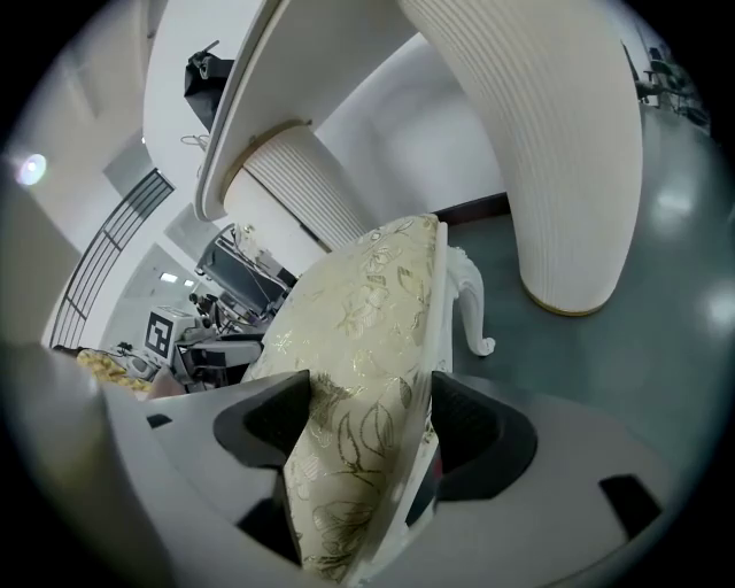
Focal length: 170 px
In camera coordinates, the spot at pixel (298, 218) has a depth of 445 mm.
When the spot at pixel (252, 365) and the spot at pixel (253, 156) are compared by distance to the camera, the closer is the spot at pixel (252, 365).
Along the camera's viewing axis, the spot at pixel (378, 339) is 94 mm out.
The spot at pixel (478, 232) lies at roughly 647 mm from the camera.
